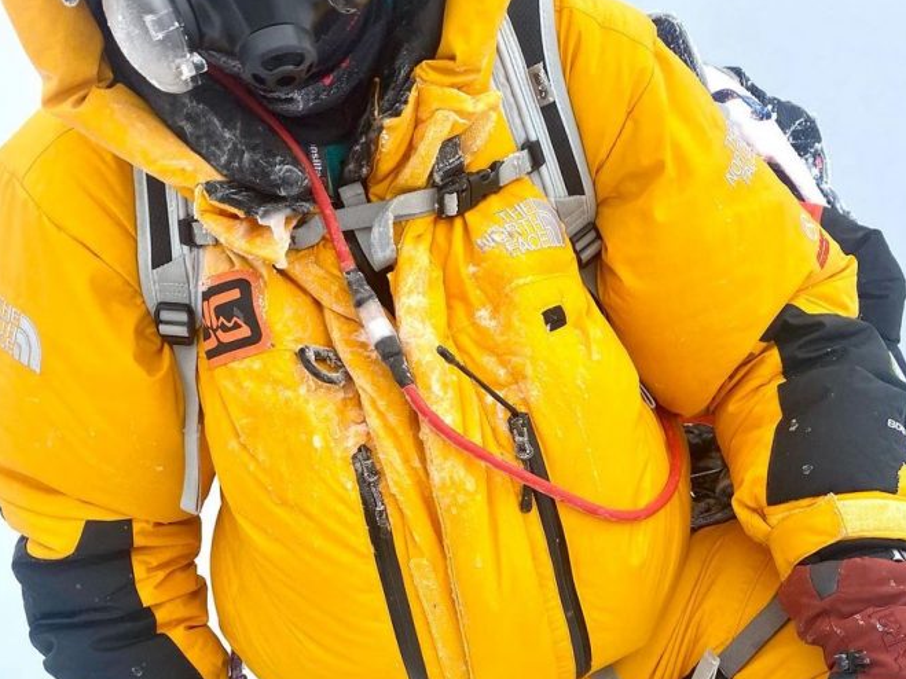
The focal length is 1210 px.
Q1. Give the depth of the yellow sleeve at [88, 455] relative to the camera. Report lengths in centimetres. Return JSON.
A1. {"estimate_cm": 86.2}

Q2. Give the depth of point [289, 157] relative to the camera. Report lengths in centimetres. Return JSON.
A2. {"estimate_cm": 80.3}

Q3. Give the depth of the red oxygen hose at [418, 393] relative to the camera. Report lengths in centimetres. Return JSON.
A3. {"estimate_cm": 77.2}

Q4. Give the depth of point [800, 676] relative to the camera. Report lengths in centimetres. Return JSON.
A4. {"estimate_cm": 88.3}

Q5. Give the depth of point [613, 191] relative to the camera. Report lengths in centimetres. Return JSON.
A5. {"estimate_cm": 83.9}

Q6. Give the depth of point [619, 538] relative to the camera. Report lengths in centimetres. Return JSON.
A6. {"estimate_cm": 81.7}

